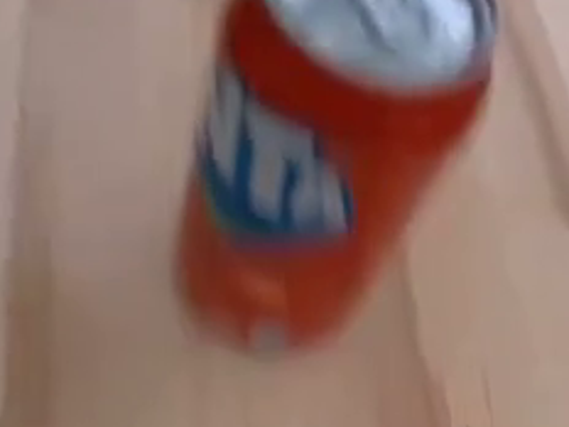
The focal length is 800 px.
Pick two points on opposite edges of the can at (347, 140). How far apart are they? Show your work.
True size ≈ 5.7 cm
Endpoints: (217, 62), (427, 188)
Apparent size = √((427 - 217)² + (188 - 62)²) = 245 px
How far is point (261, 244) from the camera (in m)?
0.210
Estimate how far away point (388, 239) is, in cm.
21.4
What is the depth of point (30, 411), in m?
0.240
